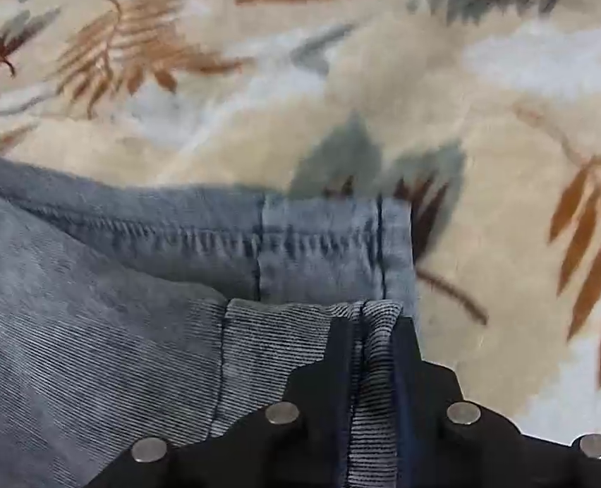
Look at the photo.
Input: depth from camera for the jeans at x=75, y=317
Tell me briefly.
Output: About 14.9cm.
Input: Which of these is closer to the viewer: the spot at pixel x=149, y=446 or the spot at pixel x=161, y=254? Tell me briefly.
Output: The spot at pixel x=149, y=446, I think.
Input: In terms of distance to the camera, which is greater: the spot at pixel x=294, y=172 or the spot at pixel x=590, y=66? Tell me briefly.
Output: Farther: the spot at pixel x=590, y=66
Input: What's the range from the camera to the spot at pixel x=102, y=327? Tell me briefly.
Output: It's about 14.8cm away.
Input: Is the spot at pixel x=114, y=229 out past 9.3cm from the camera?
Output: Yep
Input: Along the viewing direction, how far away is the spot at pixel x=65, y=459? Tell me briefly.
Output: Close to 12.9cm.
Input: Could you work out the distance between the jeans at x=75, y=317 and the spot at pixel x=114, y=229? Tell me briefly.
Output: That's roughly 4.6cm.
